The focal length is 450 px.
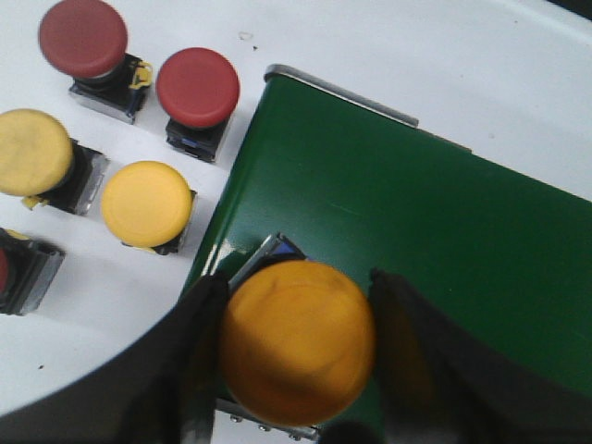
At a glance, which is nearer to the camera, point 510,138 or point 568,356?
point 568,356

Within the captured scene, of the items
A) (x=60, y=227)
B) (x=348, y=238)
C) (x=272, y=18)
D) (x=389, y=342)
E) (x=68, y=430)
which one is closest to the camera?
(x=68, y=430)

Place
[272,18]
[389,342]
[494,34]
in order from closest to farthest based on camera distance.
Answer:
1. [389,342]
2. [272,18]
3. [494,34]

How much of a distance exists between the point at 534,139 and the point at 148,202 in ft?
0.874

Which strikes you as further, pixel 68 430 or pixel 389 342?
pixel 389 342

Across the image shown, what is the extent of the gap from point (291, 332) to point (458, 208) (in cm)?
15.1

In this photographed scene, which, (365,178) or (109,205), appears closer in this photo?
(109,205)

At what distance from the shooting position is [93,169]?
24.8 centimetres

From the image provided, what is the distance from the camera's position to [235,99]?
0.214 meters

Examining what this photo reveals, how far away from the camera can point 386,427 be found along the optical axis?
0.110 m

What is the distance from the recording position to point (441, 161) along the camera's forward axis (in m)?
0.232

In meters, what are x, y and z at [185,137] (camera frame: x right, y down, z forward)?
(-0.061, -0.035, 0.249)

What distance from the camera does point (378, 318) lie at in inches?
4.68

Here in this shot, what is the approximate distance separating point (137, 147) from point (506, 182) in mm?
210

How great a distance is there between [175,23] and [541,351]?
0.281 metres

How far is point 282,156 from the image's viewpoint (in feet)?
0.719

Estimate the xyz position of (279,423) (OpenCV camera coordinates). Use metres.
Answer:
(-0.004, 0.052, 0.107)

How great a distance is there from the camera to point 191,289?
11.3 cm

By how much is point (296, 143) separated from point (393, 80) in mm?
124

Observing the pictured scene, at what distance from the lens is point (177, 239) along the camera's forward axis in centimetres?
23.9

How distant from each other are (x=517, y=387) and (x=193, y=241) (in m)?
0.225

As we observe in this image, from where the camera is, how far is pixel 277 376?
0.345ft

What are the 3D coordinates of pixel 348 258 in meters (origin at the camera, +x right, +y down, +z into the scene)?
(0.025, 0.027, 0.218)
